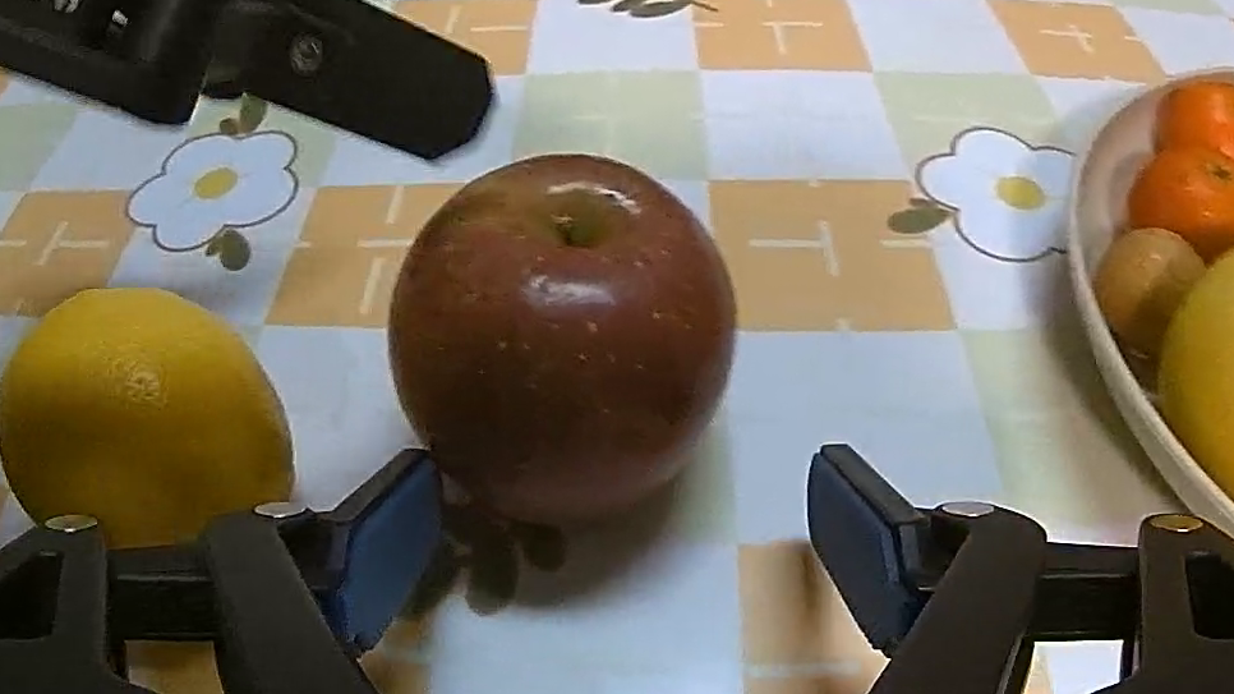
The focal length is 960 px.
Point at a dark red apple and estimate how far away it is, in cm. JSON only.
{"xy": [562, 341], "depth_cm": 14.5}
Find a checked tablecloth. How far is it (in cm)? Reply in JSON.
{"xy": [799, 13], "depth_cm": 32.1}
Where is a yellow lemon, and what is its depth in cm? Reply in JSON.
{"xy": [141, 412], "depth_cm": 14.3}
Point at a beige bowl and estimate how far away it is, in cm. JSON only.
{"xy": [1099, 166], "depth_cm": 21.7}
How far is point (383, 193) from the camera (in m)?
0.257
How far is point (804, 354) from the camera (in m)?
0.208
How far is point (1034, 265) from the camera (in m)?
0.224
